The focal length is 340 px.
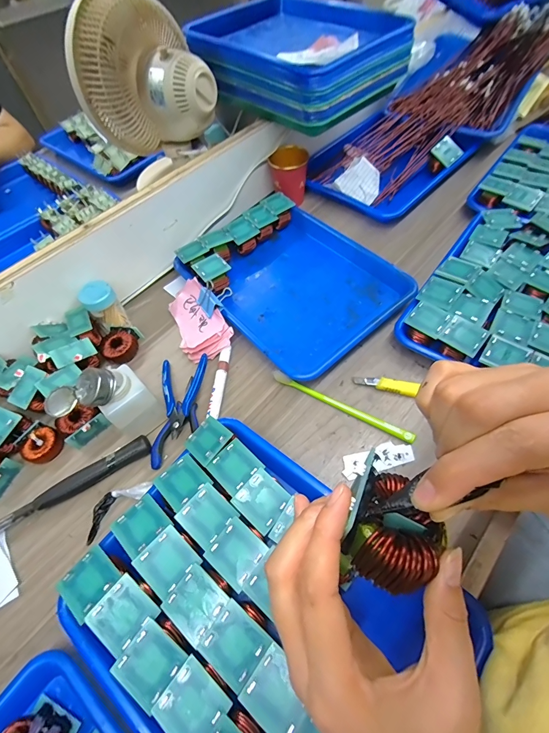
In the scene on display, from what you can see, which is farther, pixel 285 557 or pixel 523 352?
pixel 523 352

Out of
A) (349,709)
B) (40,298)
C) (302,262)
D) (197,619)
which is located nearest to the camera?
(349,709)

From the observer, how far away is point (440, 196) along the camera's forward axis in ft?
2.037

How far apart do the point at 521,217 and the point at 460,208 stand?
10.5cm

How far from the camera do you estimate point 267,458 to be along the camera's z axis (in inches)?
14.87

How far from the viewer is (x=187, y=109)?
530mm

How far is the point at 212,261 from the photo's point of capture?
20.74 inches

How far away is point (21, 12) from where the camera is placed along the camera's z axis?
1500 mm

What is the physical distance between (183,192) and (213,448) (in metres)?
0.414

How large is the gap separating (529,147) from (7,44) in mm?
1987

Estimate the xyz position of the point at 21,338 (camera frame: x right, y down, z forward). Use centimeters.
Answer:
(-34.9, -3.8, 46.7)

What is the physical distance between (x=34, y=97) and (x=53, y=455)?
193.5cm

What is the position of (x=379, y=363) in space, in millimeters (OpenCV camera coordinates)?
(145, -4, 466)

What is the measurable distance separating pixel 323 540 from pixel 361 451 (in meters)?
0.282

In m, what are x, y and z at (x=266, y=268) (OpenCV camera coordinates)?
(-0.014, -0.170, 0.586)

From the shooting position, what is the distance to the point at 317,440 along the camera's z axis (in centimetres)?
41.2

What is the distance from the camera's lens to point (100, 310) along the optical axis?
1.595 feet

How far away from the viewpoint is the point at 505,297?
17.83 inches

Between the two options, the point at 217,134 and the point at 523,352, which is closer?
the point at 523,352

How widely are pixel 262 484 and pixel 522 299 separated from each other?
16.32 inches

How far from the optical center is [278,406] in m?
0.441

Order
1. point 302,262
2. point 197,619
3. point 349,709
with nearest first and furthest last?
point 349,709
point 197,619
point 302,262

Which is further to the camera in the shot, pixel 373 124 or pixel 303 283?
pixel 373 124
